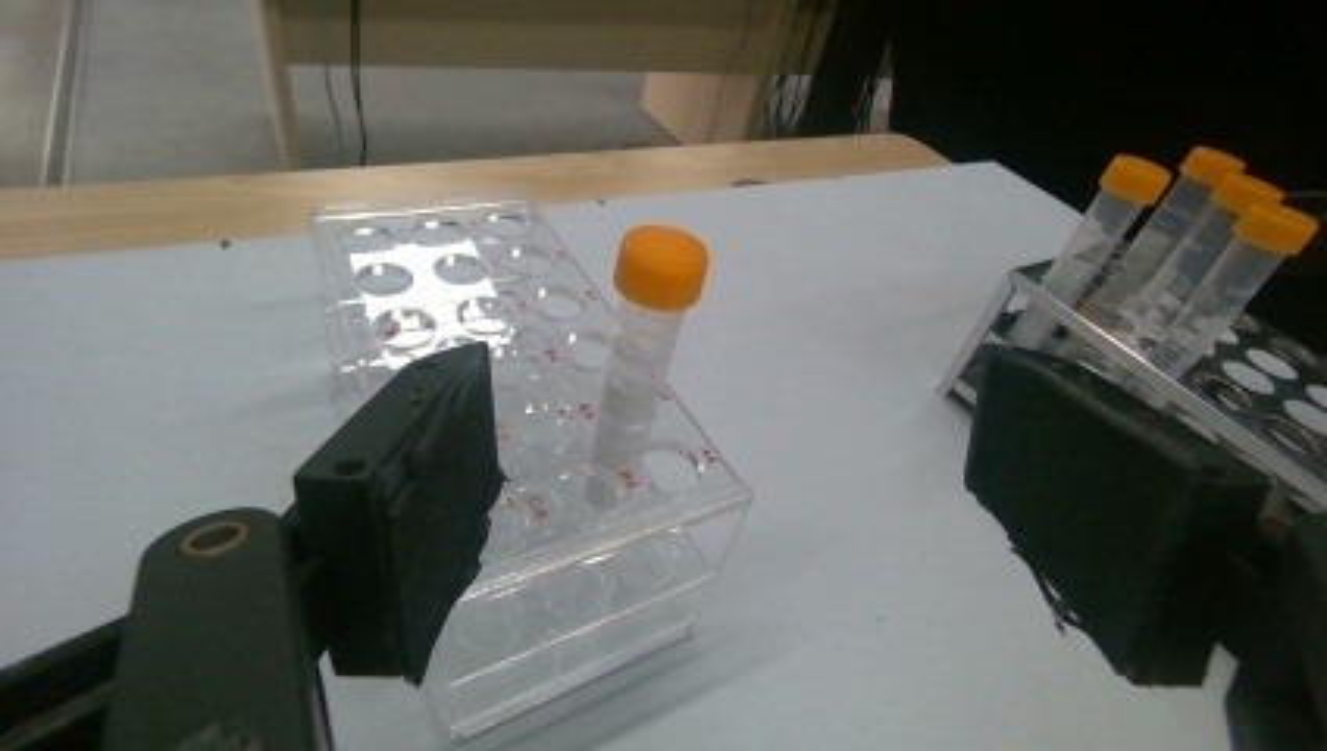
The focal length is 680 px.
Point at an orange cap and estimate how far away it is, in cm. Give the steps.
Pixel: (661, 258)
Edge pixels: (617, 259), (703, 276)
Size in pixels = sqrt((703 - 617)^2 + (276 - 259)^2) = 88 px
Real size: about 2.0 cm
Distance = focal length * real size / size in pixels = 680 * 2.0 / 88 = 15.5 cm
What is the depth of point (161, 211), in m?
0.360
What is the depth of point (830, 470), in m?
0.286
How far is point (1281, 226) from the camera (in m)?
0.237
